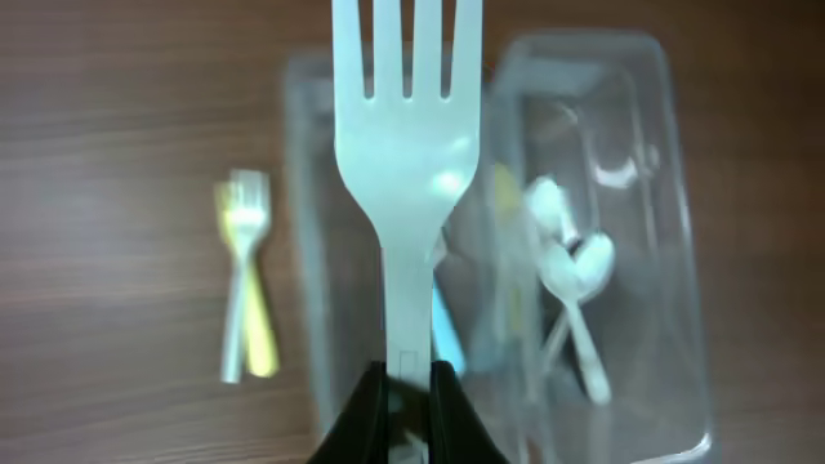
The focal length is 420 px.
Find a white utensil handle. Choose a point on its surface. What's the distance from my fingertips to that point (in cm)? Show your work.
Where the fingertips would meet: pixel (408, 381), depth ≈ 9.5 cm
White utensil handle: pixel (597, 386), depth ≈ 38.4 cm
Forward = object depth - fingertip depth = 38.4 - 9.5 = 28.9 cm
Right of the fingertips ≈ 17.1 cm
Down from the fingertips ≈ 10.8 cm
Straight-line distance = sqrt(forward^2 + right^2 + down^2) = sqrt(28.9^2 + 17.1^2 + 10.8^2) = 35.3 cm
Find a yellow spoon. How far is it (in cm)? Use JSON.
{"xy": [259, 337], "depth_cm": 33.8}
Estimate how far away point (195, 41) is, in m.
0.352
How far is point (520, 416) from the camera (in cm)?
37.6
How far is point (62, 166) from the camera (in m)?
0.327
